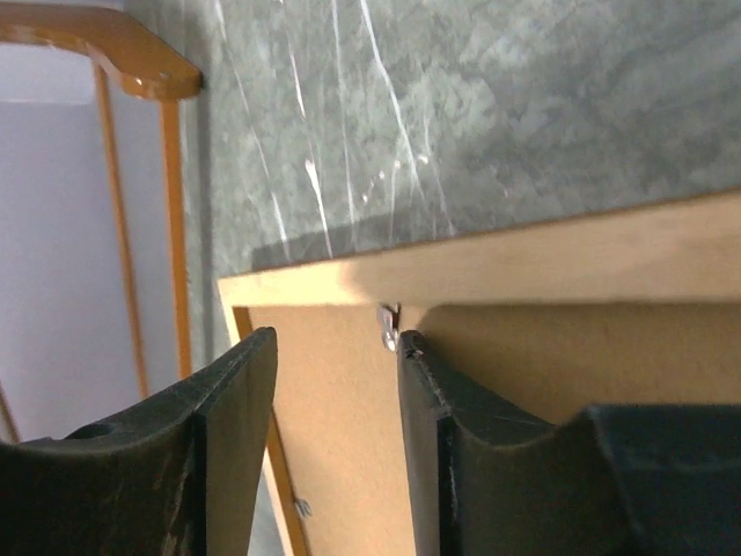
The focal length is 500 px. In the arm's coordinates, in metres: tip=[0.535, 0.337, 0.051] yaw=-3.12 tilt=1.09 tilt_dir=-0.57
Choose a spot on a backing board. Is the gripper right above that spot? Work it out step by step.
Backing board: pixel (574, 348)
Going straight down, the gripper lands at: (417, 316)
Gap right in the image ≈ 0.058 m
Gap up in the image ≈ 0.016 m (as if seen from straight overhead; perspective puts the point's pixel below the landing spot)
Image right, in the arm's axes = (cos(yaw), sin(yaw)) = (cos(-3.12), sin(-3.12)) = (-1.000, -0.022)
Image up, in the arm's axes = (-sin(yaw), cos(yaw)) = (0.022, -1.000)
Move = gap right * image right + gap up * image up = 0.058 * (-1.000, -0.022) + 0.016 * (0.022, -1.000) = (-0.058, -0.017) m
New position = tip + move = (0.535, 0.337) + (-0.058, -0.017) = (0.477, 0.320) m
Length of the move = sqrt((-0.058)^2 + (-0.017)^2) = 0.060 m
Lined up (within 0.02 m)? 0.060 >= 0.02, so no
